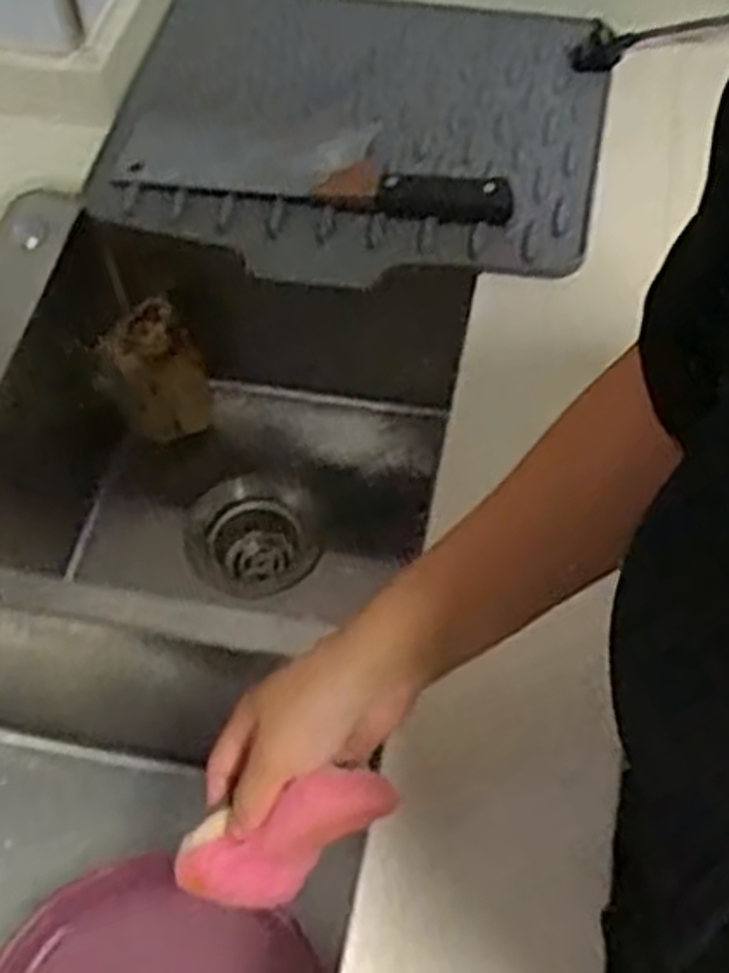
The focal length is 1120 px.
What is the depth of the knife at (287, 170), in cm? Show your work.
Edges: (127, 142), (512, 185)
Physical span parallel to the image plane ≈ 27.3 cm
Span in the image = √((512 - 127)² + (185 - 142)²) = 387 px
Depth = focal length · physical span / span in the image = 1120 · 27.3 / 387 = 79.0 cm
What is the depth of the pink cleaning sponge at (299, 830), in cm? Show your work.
Edges: (204, 900), (357, 768)
Physical span parallel to the image plane ≈ 9.6 cm
Span in the image = √((357 - 204)² + (900 - 768)²) = 202 px
Depth = focal length · physical span / span in the image = 1120 · 9.6 / 202 = 53.2 cm
